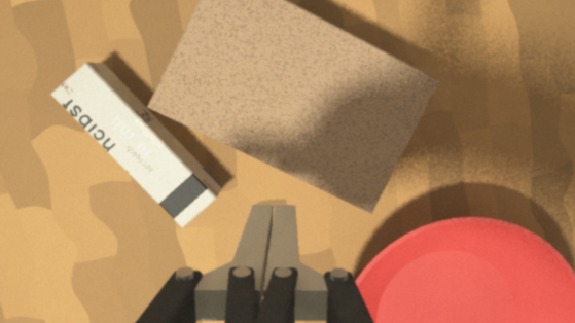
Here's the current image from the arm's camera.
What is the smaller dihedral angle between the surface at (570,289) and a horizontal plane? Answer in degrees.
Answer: 58
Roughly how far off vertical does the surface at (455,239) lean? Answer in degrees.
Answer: 44
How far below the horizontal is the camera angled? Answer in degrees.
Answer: 80
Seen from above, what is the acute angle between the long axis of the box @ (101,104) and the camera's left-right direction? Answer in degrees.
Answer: 48
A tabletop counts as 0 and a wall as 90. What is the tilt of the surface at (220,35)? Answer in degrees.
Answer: 0
